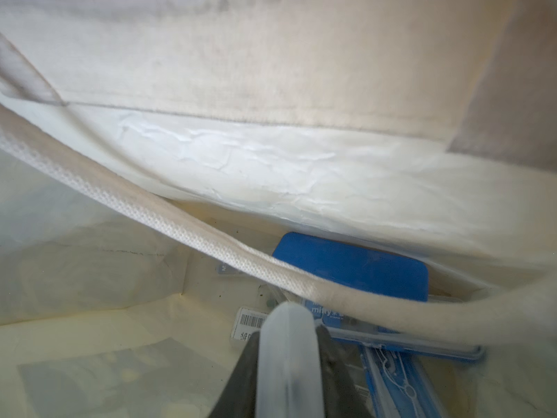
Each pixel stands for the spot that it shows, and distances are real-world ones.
The direct distance between point (75,262) and point (370,153) works out to twenty-five centimetres.
Depth-wise, of point (28,153) and point (11,296), the nearer is point (28,153).
The depth of point (84,137) is ten centimetres.
Between point (104,234) and point (377,178), the one that comes first in depth is point (377,178).
The distance from the camera to point (370,153) is six centimetres.
The distance of point (11,296) from point (28,153) is about fifteen centimetres.
Point (75,262) appears at a camera distance of twenty centimetres.
